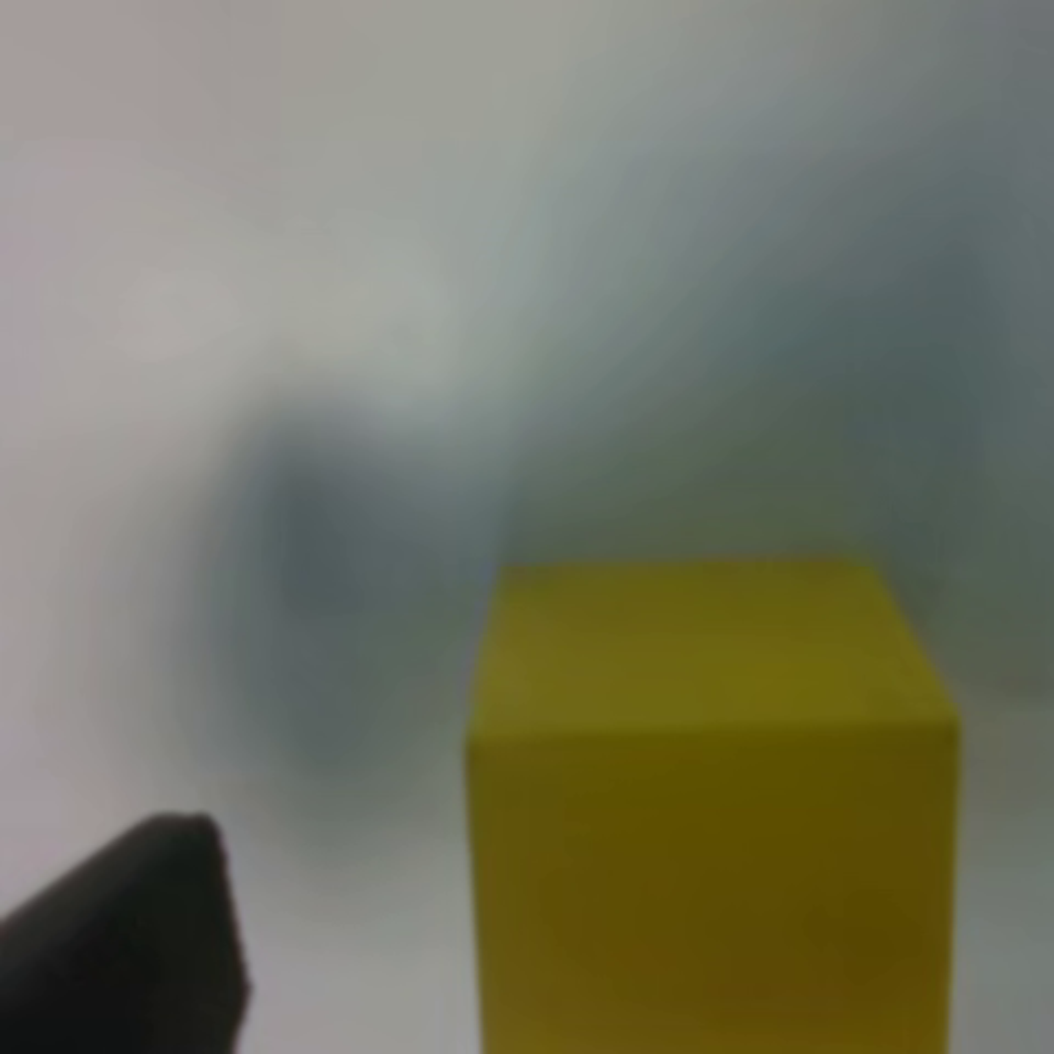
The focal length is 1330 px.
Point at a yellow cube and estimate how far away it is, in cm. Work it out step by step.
Location: (716, 802)
Endpoints: (468, 805), (956, 805)
Apparent size = 956 - 468 = 488 px
True size ≈ 3.9 cm
Distance from the camera = focal length × true size / apparent size = 1330 × 3.9 / 488 = 10.6 cm
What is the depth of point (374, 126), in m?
0.133
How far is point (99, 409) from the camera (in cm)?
13.8
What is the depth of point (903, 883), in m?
0.112
